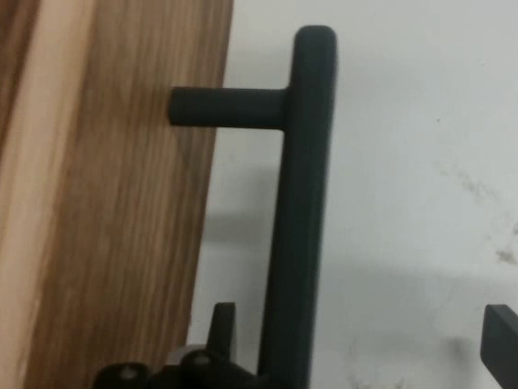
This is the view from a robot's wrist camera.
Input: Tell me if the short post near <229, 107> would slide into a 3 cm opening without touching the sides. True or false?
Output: true
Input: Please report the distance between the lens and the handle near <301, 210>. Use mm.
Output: about 154 mm
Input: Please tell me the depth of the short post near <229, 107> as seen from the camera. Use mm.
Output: about 178 mm
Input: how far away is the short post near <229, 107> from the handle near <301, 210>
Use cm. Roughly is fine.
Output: about 5 cm
